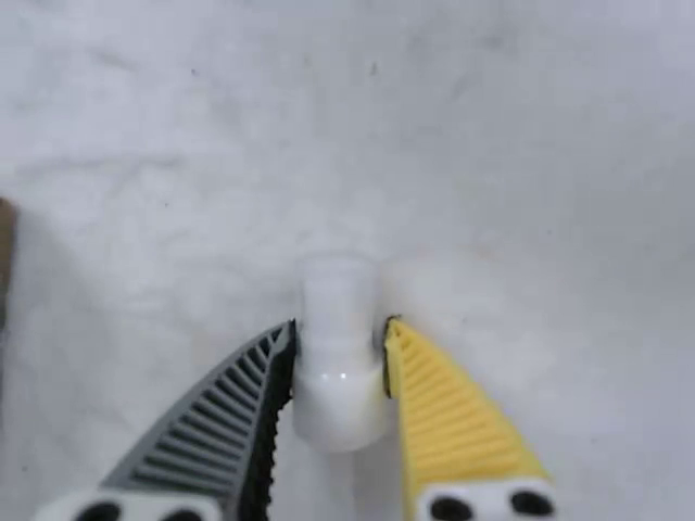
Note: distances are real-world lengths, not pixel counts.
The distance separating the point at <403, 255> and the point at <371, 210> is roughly fifteen millimetres.
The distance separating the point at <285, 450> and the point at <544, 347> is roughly eighty-two millimetres.
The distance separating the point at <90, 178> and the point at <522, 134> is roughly one hundred seventeen millimetres.
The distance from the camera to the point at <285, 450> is one hundred fifty millimetres.
